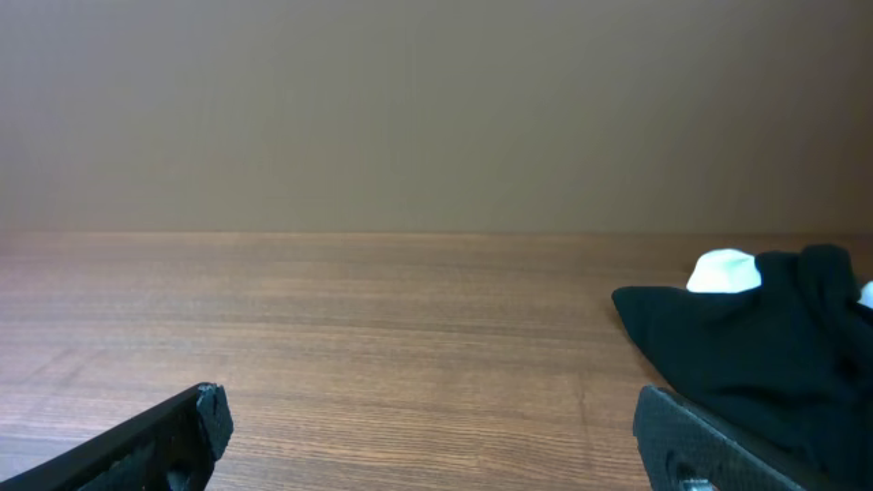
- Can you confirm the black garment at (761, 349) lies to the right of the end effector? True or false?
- True
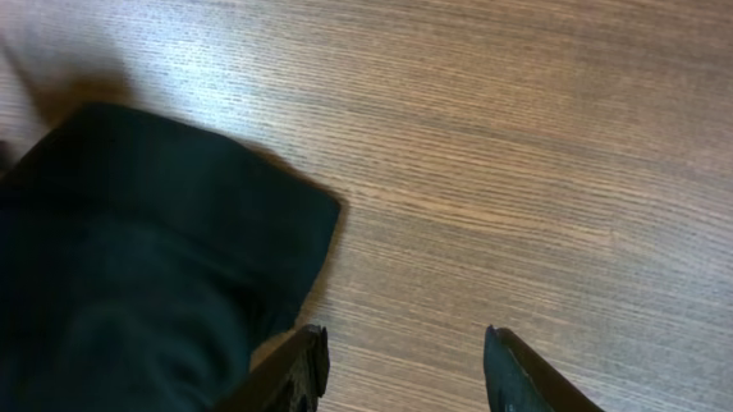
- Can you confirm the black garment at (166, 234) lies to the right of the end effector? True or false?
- False
